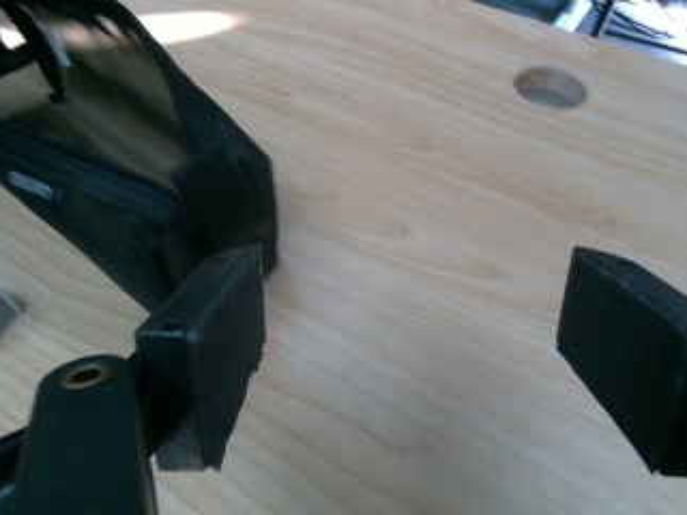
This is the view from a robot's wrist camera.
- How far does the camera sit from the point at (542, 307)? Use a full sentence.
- Relative to the camera, the point at (542, 307) sits at a depth of 20.7 cm.
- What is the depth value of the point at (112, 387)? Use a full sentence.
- The estimated depth of the point at (112, 387) from the camera is 6.3 cm.
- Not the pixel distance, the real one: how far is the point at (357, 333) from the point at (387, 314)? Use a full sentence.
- The actual distance between the point at (357, 333) and the point at (387, 314) is close to 1.6 cm.
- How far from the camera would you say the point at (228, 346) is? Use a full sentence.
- The distance from the camera to the point at (228, 346) is 8.2 cm.
